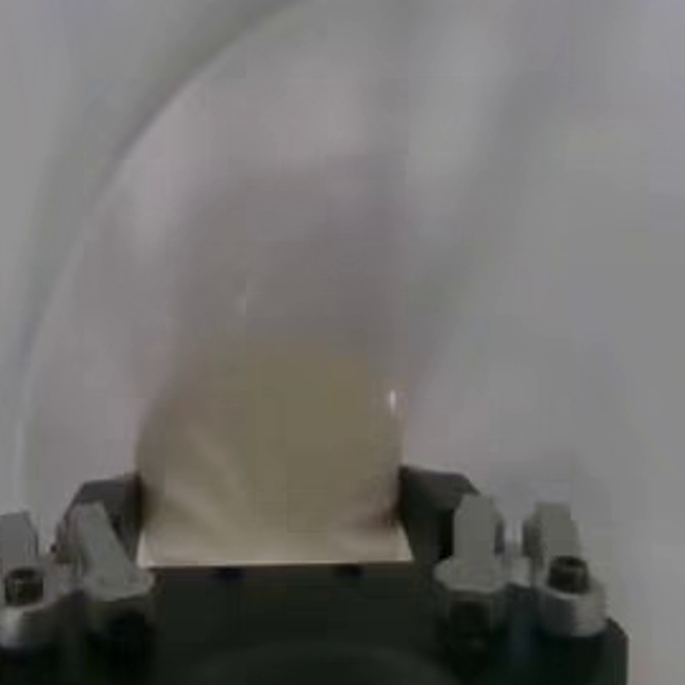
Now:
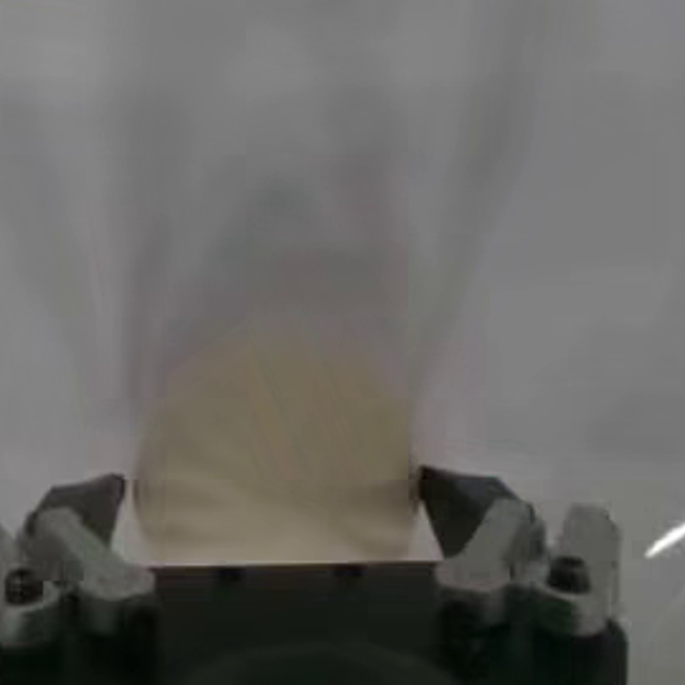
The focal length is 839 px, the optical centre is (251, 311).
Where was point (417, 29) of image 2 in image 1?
[644, 337]
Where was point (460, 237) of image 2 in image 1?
[670, 534]
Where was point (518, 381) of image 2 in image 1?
out of view
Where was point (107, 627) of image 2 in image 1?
on the gripper
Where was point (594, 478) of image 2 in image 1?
out of view
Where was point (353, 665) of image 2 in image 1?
on the gripper
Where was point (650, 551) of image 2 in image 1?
out of view
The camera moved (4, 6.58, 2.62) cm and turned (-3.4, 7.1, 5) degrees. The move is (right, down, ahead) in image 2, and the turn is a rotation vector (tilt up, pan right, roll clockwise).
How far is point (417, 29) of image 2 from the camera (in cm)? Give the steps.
Match in image 1: (644, 337)
Lens distortion: small
Corrected for the turn = (644, 337) rotated by (3.4, -7.1, -5) degrees = (523, 259)
Parallax in y = 259 - 29 = 230 px
Pixels from centre = 259 - 311 = -52 px
Depth = (focal length × move down - pixels from centre × move ahead) / parallax = (839 × 6.58 - (-52) × 2.62) / 230 = (5520.62 - (-136.24)) / 230 = 5656.86 / 230 = 24.6 cm
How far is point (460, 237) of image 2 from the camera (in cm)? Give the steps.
Match in image 1: (670, 534)
Lens distortion: small
Corrected for the turn = (670, 534) rotated by (3.4, -7.1, -5) degrees = (557, 441)
Parallax in y = 441 - 237 = 204 px
Pixels from centre = 441 - 311 = 130 px
Depth = (focal length × move down - pixels from centre × move ahead) / parallax = (839 × 6.58 - 130 × 2.62) / 204 = (5520.62 - 340.6) / 204 = 5180.02 / 204 = 25.4 cm
